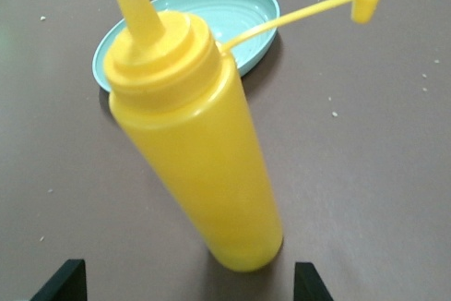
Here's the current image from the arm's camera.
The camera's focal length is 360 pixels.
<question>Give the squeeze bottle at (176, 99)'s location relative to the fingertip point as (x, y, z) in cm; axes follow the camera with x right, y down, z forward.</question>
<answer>-0.2, -7.2, -5.5</answer>
